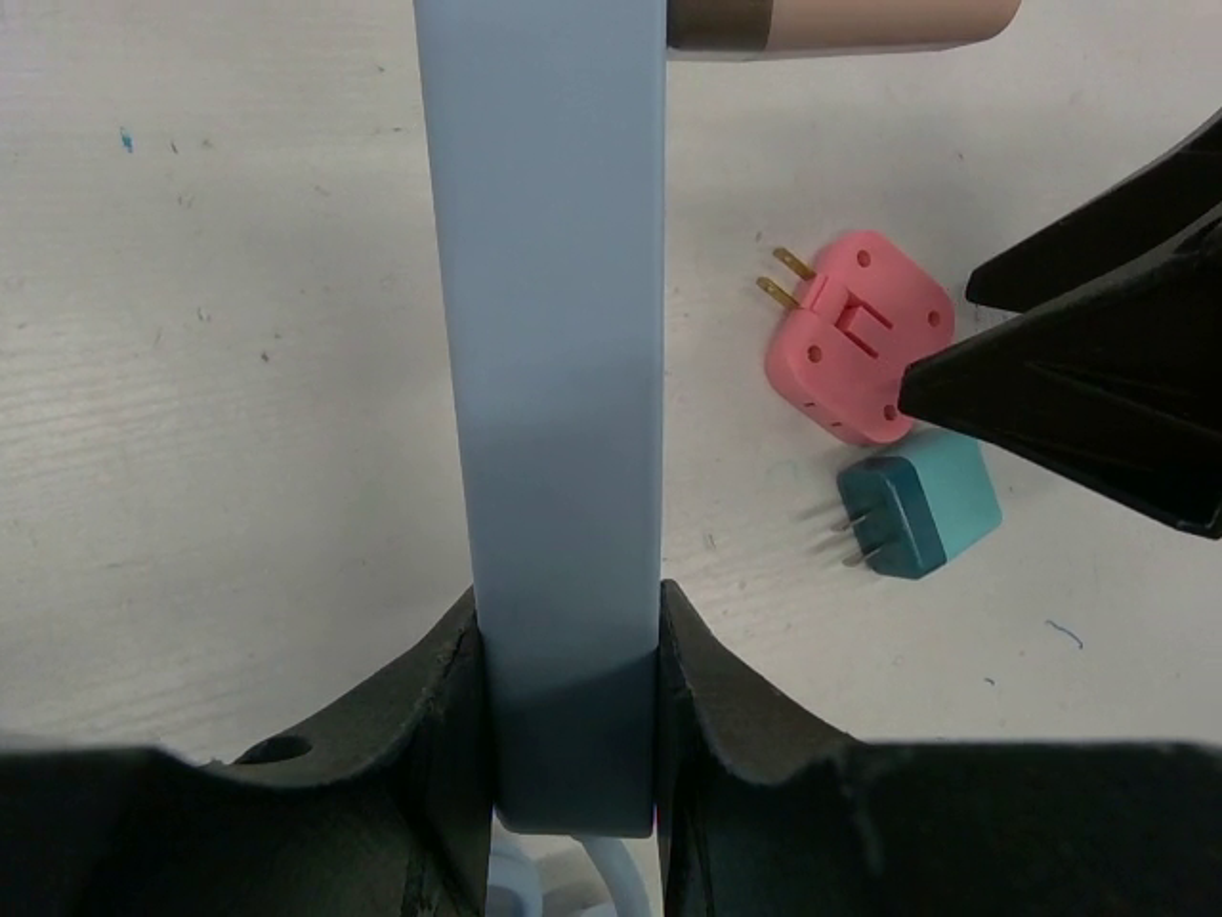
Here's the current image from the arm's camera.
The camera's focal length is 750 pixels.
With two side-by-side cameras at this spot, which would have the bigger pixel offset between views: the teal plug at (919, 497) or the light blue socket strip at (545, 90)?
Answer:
the light blue socket strip
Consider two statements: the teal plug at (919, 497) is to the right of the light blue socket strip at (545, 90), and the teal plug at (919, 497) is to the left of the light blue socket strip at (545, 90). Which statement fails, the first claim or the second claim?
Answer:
the second claim
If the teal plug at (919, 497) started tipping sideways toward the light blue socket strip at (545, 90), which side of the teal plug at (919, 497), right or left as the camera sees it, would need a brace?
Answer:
left
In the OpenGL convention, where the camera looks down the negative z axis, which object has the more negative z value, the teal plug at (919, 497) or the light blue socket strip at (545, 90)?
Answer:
the teal plug
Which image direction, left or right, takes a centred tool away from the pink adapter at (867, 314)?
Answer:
left
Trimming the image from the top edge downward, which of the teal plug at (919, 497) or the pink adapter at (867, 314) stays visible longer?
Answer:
the teal plug
